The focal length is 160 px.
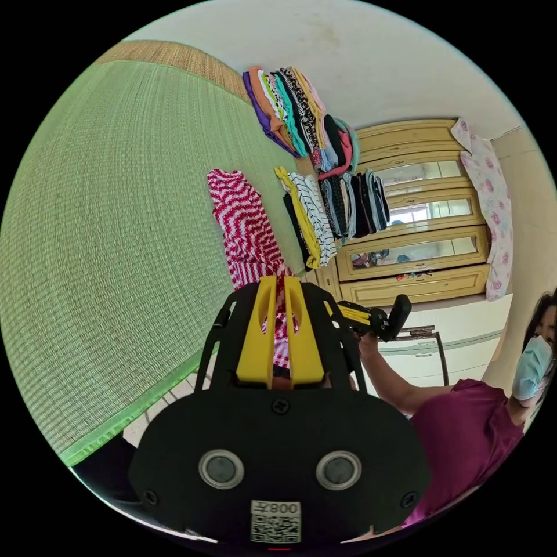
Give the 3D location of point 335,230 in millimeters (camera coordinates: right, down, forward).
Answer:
(512, -496, 1415)

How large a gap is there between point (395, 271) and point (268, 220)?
212.0cm

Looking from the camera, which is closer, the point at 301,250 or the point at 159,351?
the point at 159,351

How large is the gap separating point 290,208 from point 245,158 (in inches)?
12.25

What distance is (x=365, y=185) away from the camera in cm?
124.1

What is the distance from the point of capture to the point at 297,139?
757 millimetres

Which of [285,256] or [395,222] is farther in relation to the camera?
[395,222]

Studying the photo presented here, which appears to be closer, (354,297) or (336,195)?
(336,195)

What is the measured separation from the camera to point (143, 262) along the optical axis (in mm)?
245

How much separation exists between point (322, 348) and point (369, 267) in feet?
7.682

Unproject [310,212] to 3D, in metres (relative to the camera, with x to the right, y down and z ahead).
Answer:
(0.142, -0.340, 0.726)

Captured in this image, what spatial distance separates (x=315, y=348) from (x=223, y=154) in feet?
2.042

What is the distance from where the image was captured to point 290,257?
703 millimetres

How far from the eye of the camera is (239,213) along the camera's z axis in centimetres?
42.3

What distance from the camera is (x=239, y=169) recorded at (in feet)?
1.617

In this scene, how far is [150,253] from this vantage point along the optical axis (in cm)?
25.9

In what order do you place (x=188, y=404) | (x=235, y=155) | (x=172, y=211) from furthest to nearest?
(x=235, y=155) → (x=172, y=211) → (x=188, y=404)

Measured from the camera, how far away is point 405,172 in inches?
55.07

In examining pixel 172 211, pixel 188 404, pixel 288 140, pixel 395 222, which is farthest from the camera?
pixel 395 222

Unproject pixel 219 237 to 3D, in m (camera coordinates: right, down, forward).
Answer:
(-0.163, -0.124, 0.406)

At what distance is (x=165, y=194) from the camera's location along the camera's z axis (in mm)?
283

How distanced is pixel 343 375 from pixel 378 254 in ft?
7.679

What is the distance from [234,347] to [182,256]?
0.325m
